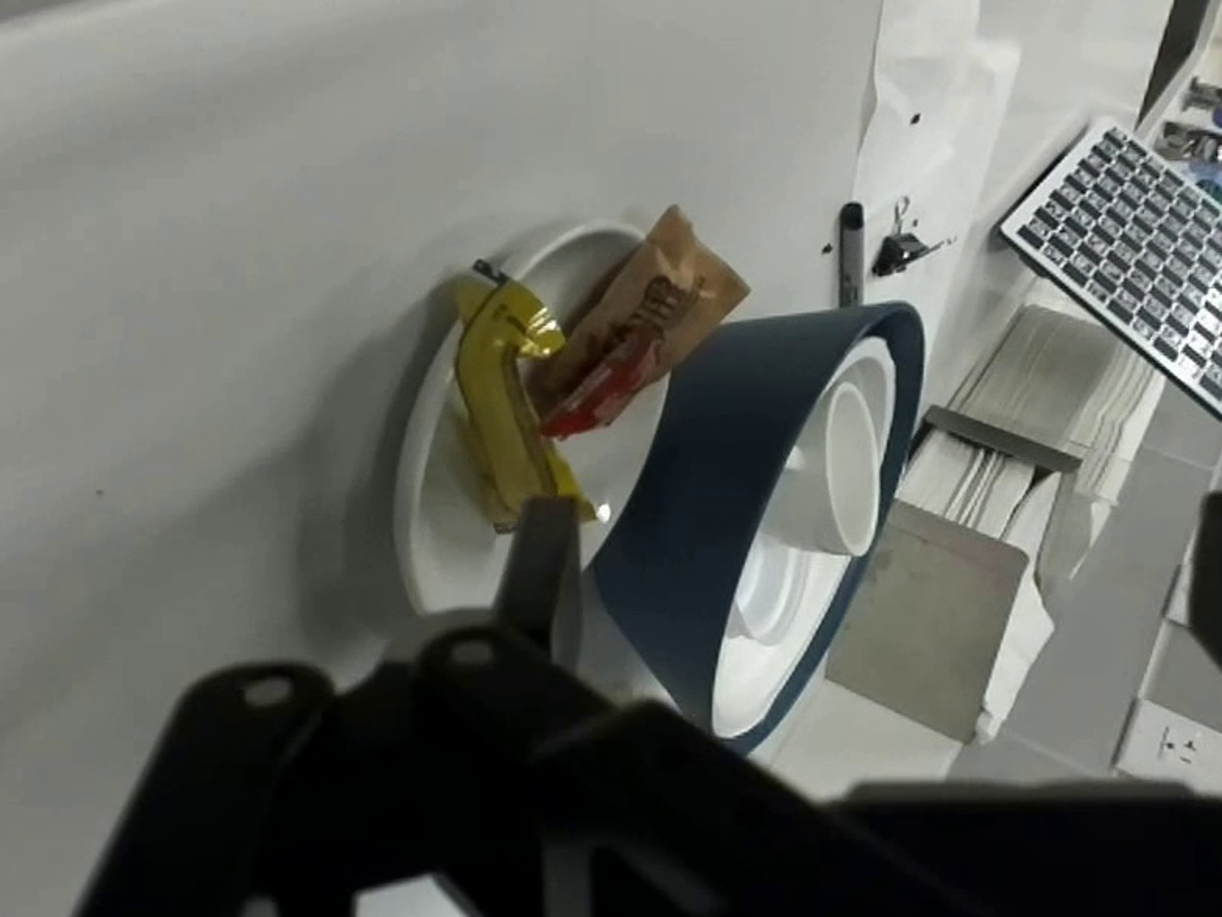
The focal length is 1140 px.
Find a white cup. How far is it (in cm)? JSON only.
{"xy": [819, 520], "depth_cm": 40.5}
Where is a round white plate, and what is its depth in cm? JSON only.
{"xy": [756, 663], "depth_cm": 46.7}
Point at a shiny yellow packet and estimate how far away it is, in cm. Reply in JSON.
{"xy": [515, 332], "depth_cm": 25.5}
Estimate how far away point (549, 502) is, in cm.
14.8
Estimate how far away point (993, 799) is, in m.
0.096
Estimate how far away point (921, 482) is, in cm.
80.0
